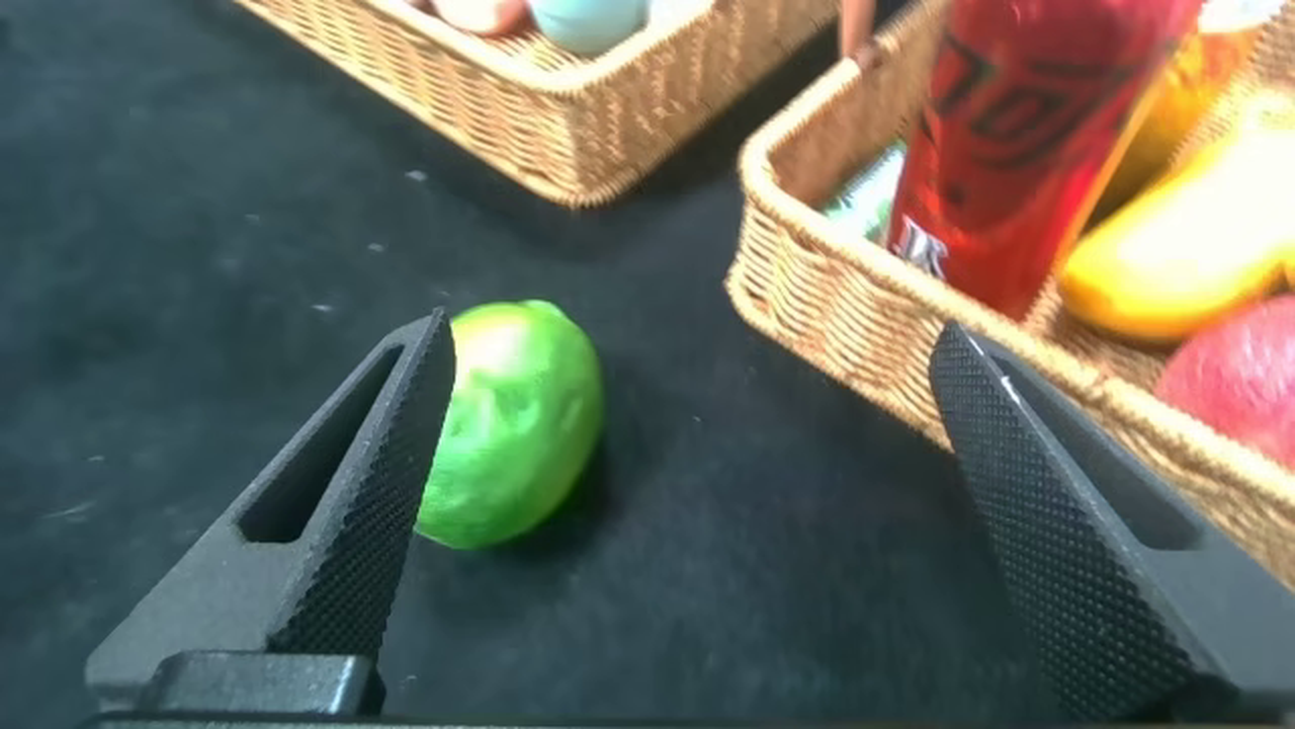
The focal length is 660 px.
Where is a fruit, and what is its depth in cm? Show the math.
Pixel: (508, 426)
Endpoints: (495, 544), (540, 301)
Apparent size = sqrt((540 - 495)**2 + (544 - 301)**2) = 247 px
Physical size ~ 7.9 cm
Depth = focal length * physical size / apparent size = 660 * 7.9 / 247 = 21.1 cm
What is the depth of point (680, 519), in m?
0.233
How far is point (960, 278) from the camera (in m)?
0.211
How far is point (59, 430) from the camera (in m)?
0.260
